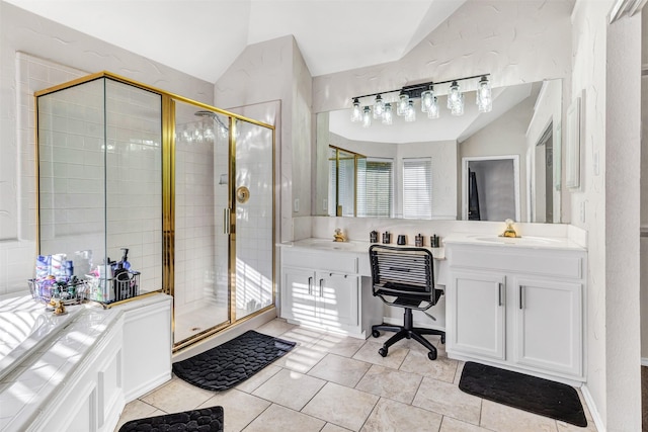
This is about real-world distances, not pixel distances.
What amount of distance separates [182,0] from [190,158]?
4.26 feet

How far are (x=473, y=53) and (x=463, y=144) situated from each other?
78 centimetres

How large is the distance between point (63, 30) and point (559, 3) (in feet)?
12.3

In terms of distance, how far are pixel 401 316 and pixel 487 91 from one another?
83.9 inches

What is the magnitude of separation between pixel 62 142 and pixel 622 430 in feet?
12.2

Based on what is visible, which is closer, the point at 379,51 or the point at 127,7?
the point at 127,7

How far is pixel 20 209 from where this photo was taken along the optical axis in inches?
91.9

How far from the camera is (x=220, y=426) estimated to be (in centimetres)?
181

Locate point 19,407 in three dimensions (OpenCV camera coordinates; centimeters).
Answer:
(-97, 61, 109)

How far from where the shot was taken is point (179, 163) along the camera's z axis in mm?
2732

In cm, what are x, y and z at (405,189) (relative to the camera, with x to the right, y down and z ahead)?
(76, -25, 319)

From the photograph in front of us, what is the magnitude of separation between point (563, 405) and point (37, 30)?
4182 mm

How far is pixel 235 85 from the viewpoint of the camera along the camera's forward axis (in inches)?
146

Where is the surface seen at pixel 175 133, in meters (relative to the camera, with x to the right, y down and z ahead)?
(-1.09, -0.61, 2.51)

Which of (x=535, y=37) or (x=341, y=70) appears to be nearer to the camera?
(x=535, y=37)

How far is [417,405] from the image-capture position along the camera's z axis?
79.2 inches

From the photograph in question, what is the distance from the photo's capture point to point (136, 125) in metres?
2.46

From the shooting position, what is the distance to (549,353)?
2230mm

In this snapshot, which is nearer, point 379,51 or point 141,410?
point 141,410

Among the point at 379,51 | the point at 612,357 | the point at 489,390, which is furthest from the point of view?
the point at 379,51

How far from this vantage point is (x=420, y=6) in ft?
9.34

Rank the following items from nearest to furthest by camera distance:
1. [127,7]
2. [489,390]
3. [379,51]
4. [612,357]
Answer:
[612,357], [489,390], [127,7], [379,51]

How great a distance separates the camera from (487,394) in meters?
2.11
